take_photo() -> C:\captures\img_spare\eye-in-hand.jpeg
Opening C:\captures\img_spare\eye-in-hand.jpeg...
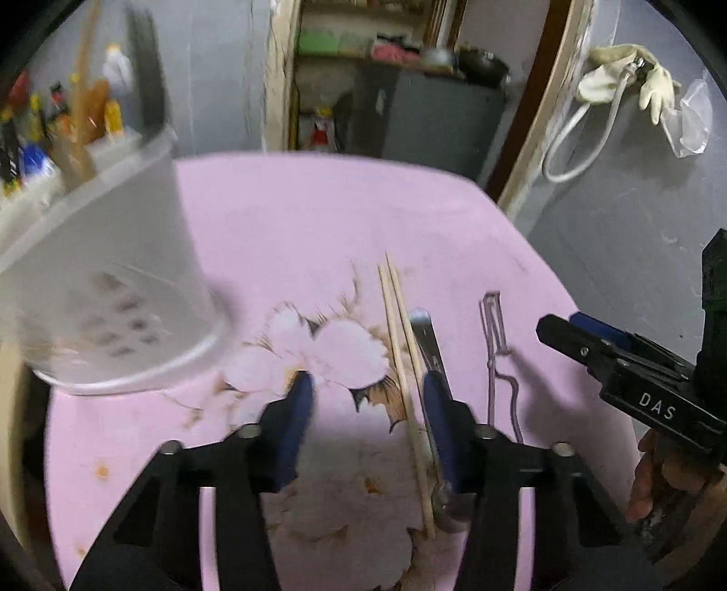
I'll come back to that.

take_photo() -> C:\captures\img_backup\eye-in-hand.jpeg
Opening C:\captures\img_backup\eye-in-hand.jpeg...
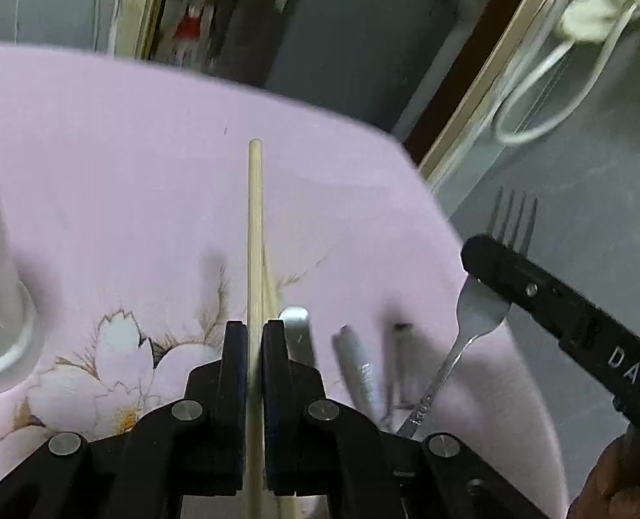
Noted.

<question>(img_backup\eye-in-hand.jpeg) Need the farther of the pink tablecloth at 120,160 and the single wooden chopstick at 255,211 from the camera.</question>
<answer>pink tablecloth</answer>
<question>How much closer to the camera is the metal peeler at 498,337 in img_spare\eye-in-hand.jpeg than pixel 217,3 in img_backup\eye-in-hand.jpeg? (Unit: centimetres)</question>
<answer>107.9</answer>
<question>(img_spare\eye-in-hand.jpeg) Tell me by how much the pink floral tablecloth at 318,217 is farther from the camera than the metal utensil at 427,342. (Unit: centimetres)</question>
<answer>5.9</answer>
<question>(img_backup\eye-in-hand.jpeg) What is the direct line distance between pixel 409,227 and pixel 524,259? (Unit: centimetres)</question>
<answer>16.4</answer>
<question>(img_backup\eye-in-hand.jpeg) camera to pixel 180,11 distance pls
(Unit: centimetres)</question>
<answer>123.6</answer>
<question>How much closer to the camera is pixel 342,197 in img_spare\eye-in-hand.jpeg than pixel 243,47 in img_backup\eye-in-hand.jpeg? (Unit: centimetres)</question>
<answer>83.9</answer>
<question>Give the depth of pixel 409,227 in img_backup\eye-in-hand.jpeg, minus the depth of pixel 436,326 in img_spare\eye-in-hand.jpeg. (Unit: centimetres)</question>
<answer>12.6</answer>
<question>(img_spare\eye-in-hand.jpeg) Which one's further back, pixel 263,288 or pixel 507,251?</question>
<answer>pixel 507,251</answer>
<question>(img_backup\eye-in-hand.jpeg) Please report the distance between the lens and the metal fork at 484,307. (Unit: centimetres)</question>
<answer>16.7</answer>
